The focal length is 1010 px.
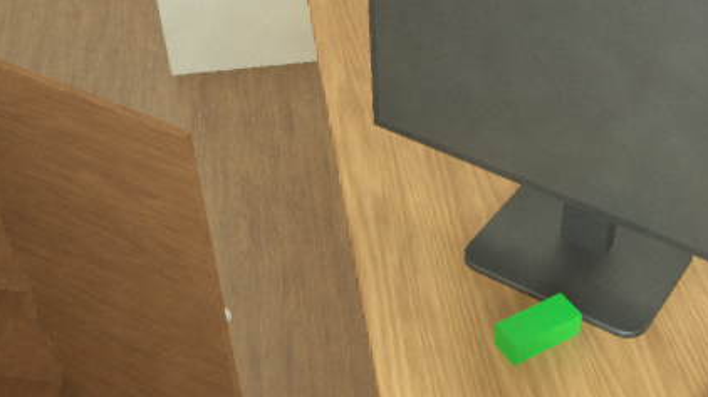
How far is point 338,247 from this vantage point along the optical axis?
2234 mm

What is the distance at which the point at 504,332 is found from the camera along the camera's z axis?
0.996m

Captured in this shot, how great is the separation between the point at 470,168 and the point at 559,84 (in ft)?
0.886

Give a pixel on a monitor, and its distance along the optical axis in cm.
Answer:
(631,79), 92.7 cm

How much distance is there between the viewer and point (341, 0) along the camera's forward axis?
155.1 centimetres

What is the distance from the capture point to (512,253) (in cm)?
110.6

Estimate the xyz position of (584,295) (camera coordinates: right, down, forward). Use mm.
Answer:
(245, 103, 1053)

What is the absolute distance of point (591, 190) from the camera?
1.037 metres

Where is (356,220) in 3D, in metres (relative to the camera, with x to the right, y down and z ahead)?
(0.004, 0.025, 1.175)

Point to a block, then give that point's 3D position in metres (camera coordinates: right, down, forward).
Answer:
[537, 329], at (0.184, 0.131, 0.996)

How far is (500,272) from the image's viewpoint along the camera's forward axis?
3.563ft

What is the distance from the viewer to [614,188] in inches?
39.97

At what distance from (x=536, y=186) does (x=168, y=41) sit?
179.0cm

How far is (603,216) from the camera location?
3.439 ft
